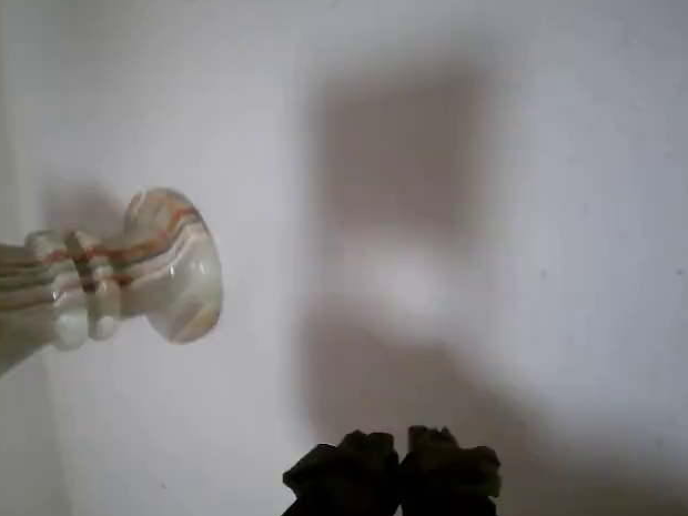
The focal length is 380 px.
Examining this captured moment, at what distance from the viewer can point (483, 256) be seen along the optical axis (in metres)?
0.107

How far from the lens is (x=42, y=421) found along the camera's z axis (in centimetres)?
38.6

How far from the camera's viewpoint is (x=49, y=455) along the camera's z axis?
39.2 centimetres

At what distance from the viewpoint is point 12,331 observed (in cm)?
10.5

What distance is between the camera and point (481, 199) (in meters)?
0.105

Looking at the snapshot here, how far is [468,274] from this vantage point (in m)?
0.110

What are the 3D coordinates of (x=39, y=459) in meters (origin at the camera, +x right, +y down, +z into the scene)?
(-0.336, 0.222, 0.387)

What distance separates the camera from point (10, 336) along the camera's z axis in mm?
105

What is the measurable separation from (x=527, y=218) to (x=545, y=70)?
0.108 ft

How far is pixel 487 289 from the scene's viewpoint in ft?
0.355

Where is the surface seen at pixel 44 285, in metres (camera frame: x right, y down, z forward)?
(-0.092, 0.008, 0.111)

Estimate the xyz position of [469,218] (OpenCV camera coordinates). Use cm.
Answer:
(3.4, -1.1, 10.7)

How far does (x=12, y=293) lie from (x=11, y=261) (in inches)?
0.43

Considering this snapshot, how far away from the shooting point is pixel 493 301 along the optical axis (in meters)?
0.108
